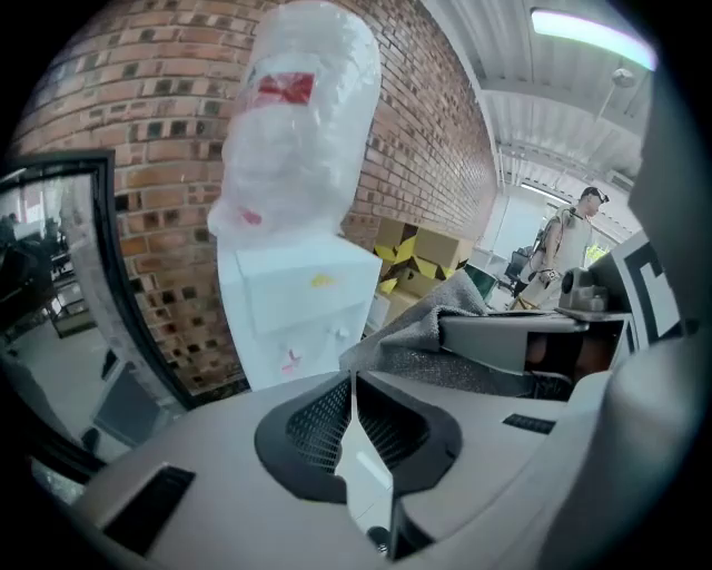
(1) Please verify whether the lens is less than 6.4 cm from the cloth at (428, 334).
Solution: No
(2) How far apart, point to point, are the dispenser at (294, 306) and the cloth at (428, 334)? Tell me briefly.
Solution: Estimated: 19.5 cm.
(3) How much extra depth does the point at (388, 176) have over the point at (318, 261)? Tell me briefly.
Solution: About 45.2 cm.
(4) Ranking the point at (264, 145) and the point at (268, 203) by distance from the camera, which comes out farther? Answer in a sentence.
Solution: It's the point at (268, 203).
